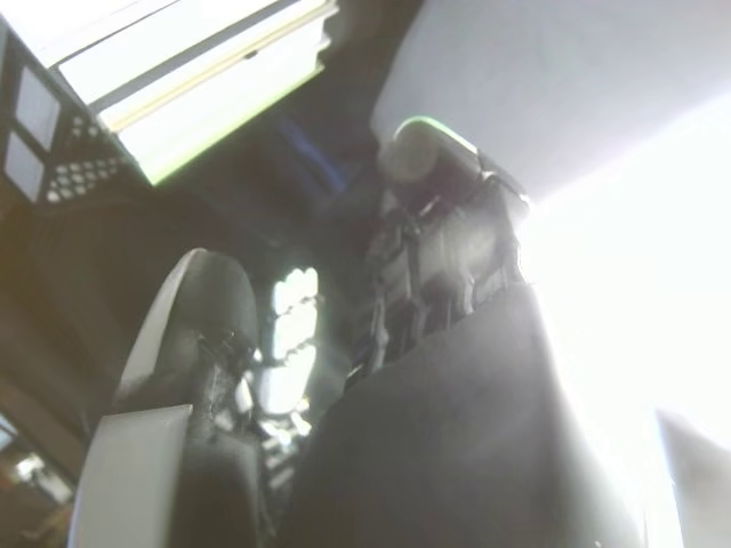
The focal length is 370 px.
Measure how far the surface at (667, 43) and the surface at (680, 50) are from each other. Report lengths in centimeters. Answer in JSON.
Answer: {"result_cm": 0.8}
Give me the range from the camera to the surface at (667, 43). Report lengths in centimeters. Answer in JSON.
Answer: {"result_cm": 20.3}
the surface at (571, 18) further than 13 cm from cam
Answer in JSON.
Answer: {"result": true}
